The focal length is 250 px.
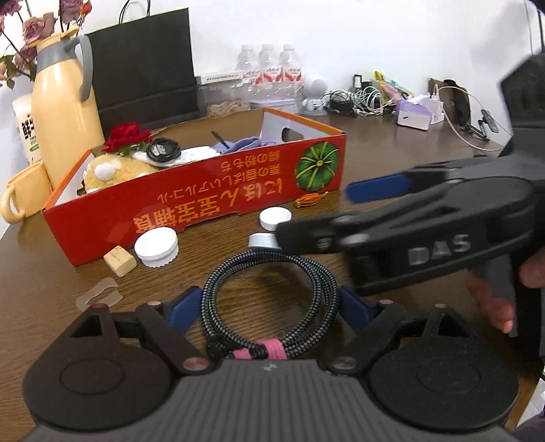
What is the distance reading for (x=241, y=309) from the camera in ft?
0.559

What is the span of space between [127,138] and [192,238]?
0.141 meters

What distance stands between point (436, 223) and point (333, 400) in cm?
6.5

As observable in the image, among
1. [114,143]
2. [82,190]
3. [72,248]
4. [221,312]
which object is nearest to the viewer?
[221,312]

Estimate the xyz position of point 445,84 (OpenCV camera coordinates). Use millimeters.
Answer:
(887, -728, 918)

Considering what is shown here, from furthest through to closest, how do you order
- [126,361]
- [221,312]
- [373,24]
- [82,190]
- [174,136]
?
1. [373,24]
2. [174,136]
3. [82,190]
4. [221,312]
5. [126,361]

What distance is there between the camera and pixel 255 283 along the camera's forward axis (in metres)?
0.190

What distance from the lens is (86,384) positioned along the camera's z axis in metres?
0.041

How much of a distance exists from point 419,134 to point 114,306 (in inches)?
28.42

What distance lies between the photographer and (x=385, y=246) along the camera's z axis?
84mm

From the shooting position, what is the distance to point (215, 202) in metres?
0.241

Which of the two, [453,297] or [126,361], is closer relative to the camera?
[126,361]

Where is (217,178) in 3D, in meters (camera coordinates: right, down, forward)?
(-0.049, -0.045, 0.228)

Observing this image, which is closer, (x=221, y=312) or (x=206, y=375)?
(x=206, y=375)

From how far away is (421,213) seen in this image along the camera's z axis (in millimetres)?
84

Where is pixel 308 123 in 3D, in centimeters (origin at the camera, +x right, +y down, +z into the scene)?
(5.1, -14.1, 32.5)

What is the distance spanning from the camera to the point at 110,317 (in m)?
0.078

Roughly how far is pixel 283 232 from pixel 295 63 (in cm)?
69.6

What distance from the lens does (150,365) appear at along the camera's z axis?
54 millimetres

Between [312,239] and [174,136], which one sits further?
[174,136]

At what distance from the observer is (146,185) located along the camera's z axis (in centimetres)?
20.0

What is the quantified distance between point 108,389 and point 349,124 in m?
0.682

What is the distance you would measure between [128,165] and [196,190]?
0.095 meters
